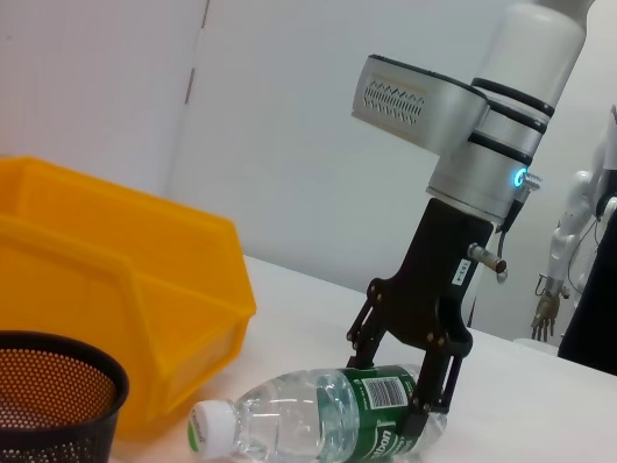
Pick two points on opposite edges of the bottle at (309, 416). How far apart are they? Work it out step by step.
Real size: about 13.7 cm
Opposite edges: (189, 423), (404, 412)
Size in the image = sqrt((404 - 189)^2 + (423 - 412)^2) = 215 px
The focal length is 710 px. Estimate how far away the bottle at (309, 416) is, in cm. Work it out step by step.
Depth = focal length * real size / size in the image = 710 * 13.7 / 215 = 45.2 cm
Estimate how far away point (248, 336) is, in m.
0.633
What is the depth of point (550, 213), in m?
2.516
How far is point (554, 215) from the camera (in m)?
2.512
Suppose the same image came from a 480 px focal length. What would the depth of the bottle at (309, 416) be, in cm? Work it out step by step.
Depth = focal length * real size / size in the image = 480 * 13.7 / 215 = 30.6 cm
